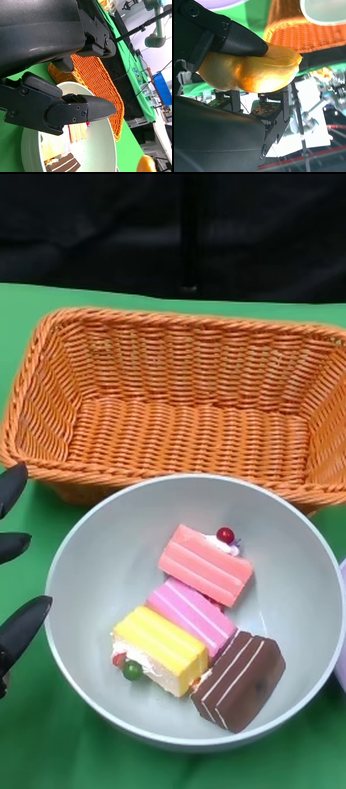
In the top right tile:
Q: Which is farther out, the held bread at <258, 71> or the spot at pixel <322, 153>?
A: The spot at pixel <322, 153>
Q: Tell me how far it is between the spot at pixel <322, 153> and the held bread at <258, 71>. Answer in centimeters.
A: Roughly 458.6 cm
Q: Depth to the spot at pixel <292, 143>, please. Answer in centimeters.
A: Roughly 168.5 cm
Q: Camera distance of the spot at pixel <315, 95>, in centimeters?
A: Roughly 192.1 cm
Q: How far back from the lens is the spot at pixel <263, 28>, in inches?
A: Roughly 14.9 in
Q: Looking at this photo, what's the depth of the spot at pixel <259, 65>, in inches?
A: Roughly 3.3 in
